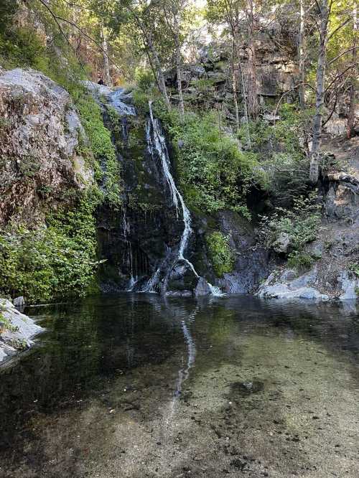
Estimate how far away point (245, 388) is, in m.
3.100
